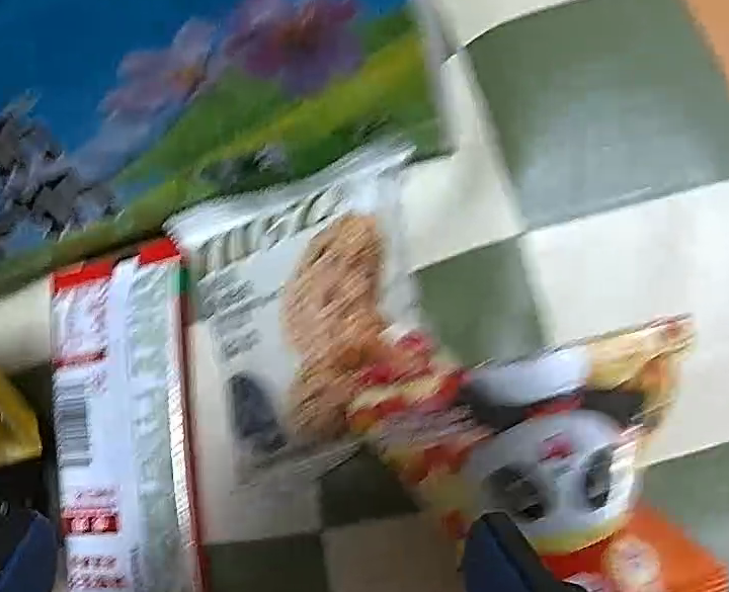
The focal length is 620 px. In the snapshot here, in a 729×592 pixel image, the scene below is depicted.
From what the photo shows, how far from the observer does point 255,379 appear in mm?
190

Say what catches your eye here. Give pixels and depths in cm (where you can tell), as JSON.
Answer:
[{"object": "cardboard box", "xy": [111, 69], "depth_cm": 15.4}, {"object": "panda packet", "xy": [555, 463]}, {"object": "checkered cloth", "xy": [566, 192]}, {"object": "white cereal packet", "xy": [292, 332]}, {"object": "red-and-white packet", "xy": [131, 433], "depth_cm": 19.0}]

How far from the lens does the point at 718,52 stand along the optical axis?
184mm

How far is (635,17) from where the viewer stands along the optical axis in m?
0.194

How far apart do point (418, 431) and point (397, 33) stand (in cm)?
10.9

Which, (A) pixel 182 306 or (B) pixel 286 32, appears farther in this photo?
(A) pixel 182 306

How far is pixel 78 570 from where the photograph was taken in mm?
180

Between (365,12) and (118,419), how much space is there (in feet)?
0.482

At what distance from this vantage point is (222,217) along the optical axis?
0.214 metres

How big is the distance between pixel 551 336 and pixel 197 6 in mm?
130

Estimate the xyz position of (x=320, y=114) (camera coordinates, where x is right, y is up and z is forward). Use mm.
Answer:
(-12, 56, 188)

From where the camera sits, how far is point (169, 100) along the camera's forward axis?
0.560 ft

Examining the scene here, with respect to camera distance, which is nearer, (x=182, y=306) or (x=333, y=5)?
(x=333, y=5)

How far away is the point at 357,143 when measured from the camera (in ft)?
0.664

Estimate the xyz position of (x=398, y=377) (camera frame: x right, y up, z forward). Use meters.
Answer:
(0.010, -0.023, 0.176)

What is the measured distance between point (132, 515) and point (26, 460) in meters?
0.049

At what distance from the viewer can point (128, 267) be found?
210mm

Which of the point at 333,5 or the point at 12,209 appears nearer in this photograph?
the point at 333,5
